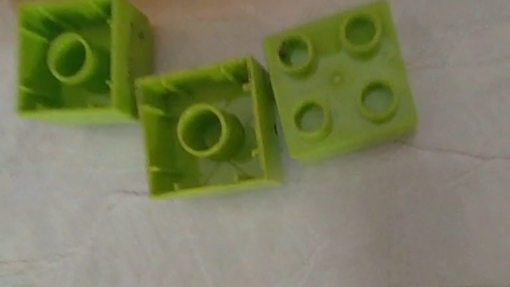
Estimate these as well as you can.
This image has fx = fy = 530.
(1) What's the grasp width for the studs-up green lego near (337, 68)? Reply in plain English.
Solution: 31mm, roughly.
